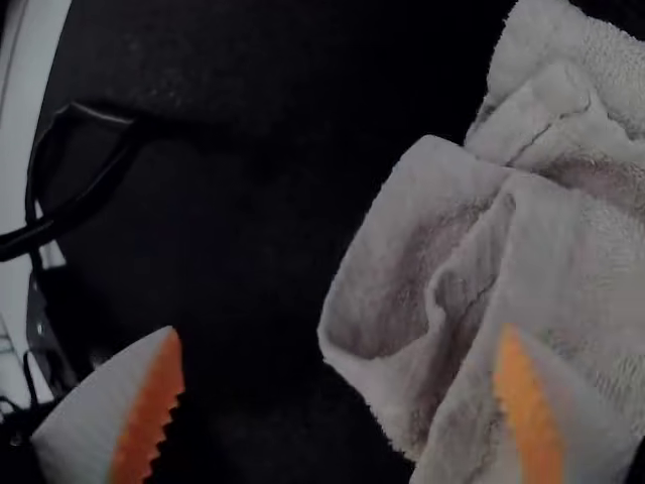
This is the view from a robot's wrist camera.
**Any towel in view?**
yes

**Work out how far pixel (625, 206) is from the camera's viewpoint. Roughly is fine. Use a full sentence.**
The distance from the camera to pixel (625, 206) is 121 millimetres.

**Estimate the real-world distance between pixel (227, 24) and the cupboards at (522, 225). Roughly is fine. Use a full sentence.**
No cupboards in view, so I can't say.

